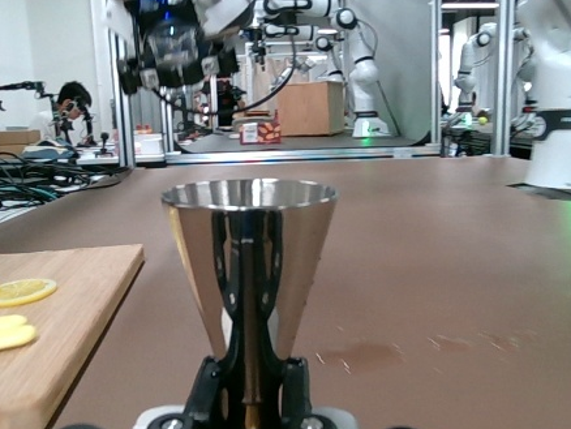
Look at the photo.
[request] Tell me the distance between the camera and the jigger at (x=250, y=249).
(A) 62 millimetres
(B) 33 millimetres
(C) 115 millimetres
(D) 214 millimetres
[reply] C
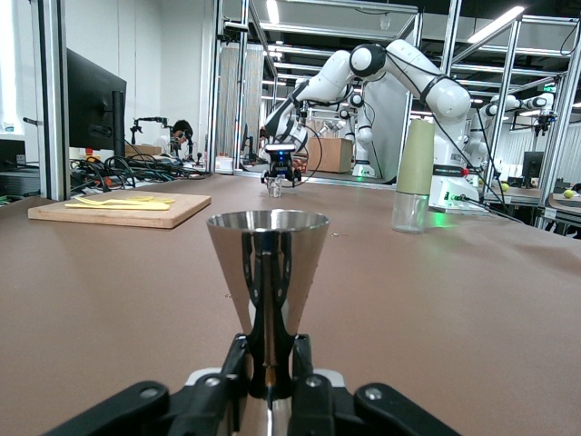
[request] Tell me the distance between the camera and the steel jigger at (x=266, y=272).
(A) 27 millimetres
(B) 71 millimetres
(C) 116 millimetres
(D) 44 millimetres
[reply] C
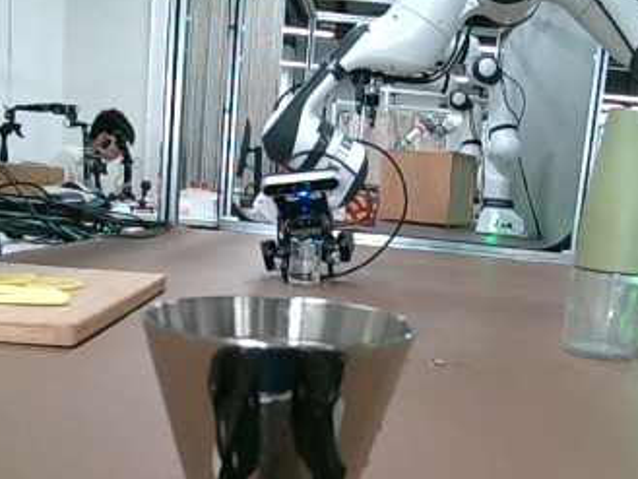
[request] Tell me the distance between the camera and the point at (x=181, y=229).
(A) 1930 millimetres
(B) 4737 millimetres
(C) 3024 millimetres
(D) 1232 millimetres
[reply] A
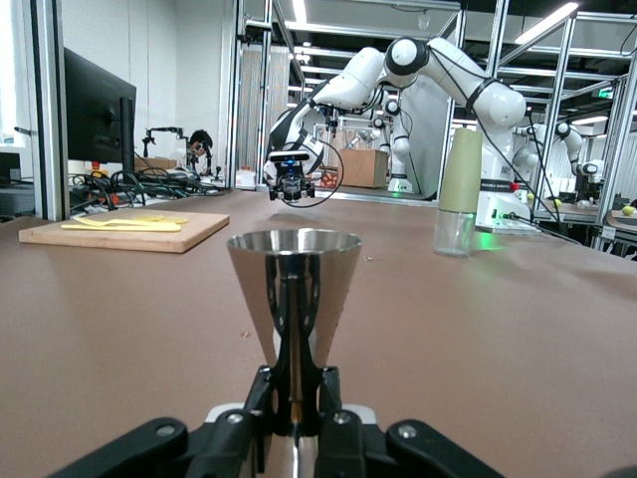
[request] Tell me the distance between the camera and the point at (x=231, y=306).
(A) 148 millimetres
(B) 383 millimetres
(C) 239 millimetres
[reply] B
